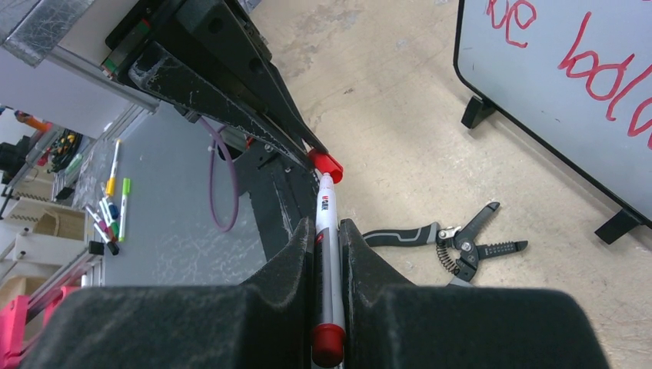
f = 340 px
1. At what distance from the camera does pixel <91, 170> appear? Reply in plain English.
The camera sees pixel <91, 170> at a depth of 754 mm.
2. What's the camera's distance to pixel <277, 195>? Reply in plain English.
From the viewpoint of this photo, pixel <277, 195> is 460 mm away.
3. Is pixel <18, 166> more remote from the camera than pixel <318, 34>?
yes
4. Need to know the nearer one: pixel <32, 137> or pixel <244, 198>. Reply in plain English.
Weighing pixel <32, 137> against pixel <244, 198> for camera distance, the nearer is pixel <244, 198>.
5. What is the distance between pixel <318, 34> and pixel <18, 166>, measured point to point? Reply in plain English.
From pixel <318, 34> to pixel <18, 166> it is 1472 mm.
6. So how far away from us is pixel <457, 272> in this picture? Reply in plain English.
The camera sees pixel <457, 272> at a depth of 304 mm.
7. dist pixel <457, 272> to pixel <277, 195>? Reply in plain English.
The actual distance between pixel <457, 272> and pixel <277, 195> is close to 254 mm.
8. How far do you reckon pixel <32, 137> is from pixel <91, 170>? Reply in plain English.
Measured point to point, pixel <32, 137> and pixel <91, 170> are 923 mm apart.
